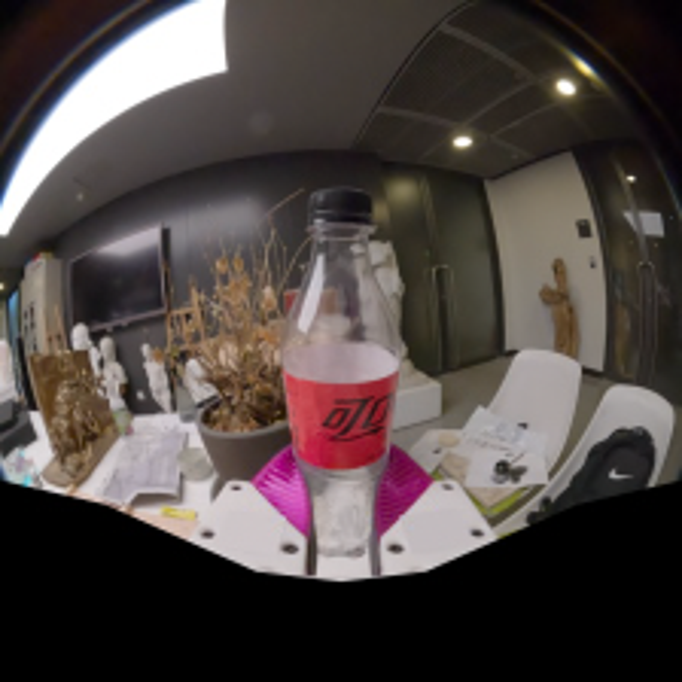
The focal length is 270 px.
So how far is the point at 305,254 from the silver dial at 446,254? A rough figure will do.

I can't spot any silver dial.

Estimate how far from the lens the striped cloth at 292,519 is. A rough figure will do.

I'd need a view that shows the striped cloth, and this one doesn't.

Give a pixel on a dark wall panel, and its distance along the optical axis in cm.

184,245, 209 cm

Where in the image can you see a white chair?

549,397

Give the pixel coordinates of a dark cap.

342,208

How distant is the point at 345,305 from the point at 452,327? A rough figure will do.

332 cm

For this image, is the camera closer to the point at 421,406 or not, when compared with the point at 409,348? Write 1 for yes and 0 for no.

1

